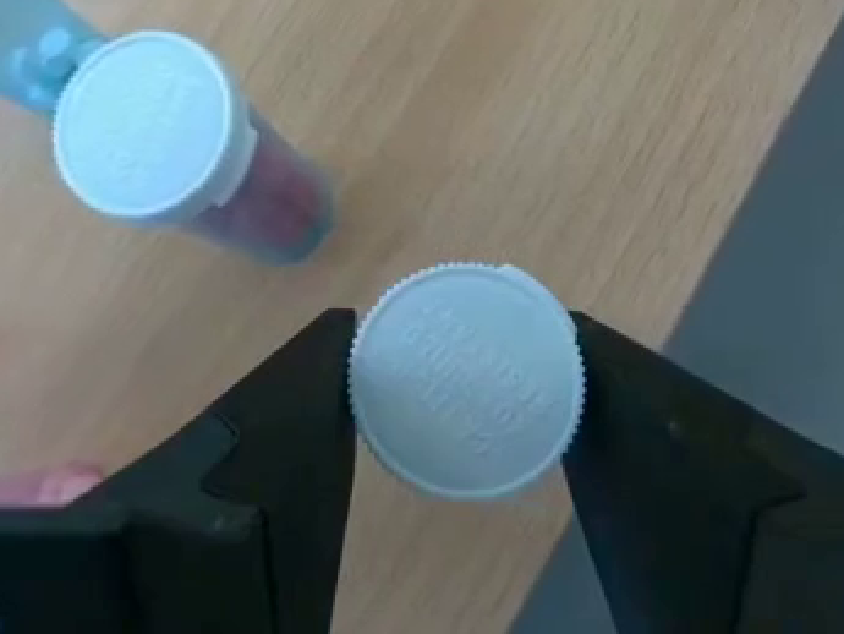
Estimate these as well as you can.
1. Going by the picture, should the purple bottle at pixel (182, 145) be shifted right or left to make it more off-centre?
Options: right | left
left
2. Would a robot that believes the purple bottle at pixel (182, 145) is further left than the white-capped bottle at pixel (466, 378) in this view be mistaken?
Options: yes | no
no
